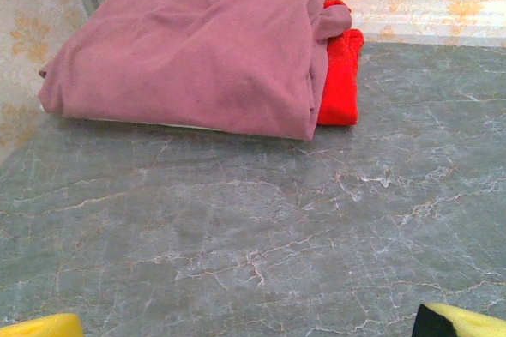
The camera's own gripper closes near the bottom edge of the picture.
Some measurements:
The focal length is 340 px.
TCP lateral offset to the pink fabric near (x=234, y=63)	Left: 1.0 cm
TCP approach offset of the pink fabric near (x=234, y=63)	19.0 cm
Vertical direction from the tool axis to the pink fabric near (x=234, y=63) in wrist view	Up
